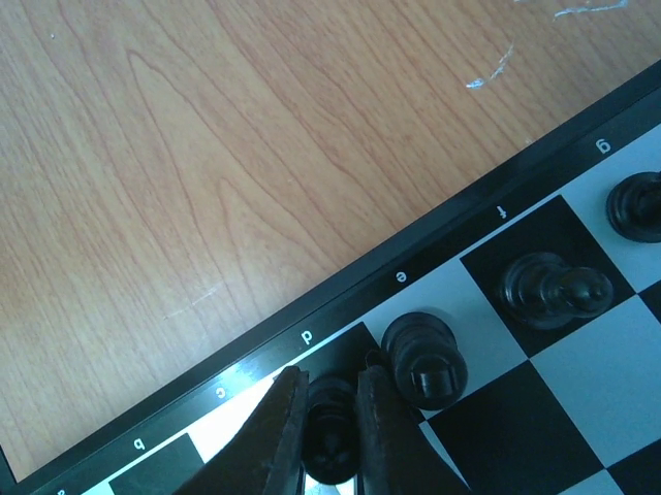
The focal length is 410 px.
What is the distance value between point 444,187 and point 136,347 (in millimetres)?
120

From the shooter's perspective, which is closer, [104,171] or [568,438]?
[568,438]

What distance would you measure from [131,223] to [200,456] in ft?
0.274

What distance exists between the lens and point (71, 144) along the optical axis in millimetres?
154

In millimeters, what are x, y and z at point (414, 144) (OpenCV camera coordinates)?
(27, -33, 131)

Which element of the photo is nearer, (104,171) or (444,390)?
(444,390)

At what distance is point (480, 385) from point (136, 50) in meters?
0.165

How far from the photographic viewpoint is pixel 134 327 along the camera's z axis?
0.144 meters

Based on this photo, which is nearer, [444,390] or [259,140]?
[444,390]

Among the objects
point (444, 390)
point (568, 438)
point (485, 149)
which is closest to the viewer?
point (444, 390)

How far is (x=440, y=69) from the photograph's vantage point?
0.131 m

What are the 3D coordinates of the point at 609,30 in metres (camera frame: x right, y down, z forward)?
(0.086, -0.067, 0.123)

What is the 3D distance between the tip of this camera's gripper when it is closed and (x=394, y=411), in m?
0.027

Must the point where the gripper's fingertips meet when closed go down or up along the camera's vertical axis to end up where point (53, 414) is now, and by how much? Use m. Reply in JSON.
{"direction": "down", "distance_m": 0.028}

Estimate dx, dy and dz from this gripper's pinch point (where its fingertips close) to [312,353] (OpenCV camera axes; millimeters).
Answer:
(-6, -3, 20)

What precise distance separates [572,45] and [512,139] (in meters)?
0.035

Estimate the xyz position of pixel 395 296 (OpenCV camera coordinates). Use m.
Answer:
(0.018, 0.014, 0.112)

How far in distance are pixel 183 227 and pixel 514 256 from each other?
10.8cm

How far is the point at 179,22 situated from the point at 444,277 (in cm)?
13.4

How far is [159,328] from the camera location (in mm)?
142

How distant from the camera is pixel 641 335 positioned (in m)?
0.101

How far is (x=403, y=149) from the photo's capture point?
0.132 metres

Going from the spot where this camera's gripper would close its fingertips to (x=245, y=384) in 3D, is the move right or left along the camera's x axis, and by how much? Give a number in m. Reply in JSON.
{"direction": "left", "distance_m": 0.026}

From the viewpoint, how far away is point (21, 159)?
0.517ft

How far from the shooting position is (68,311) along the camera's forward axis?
14.9cm

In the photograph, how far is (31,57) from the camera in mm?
160

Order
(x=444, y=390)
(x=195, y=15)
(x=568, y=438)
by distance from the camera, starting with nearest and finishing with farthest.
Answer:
1. (x=444, y=390)
2. (x=568, y=438)
3. (x=195, y=15)
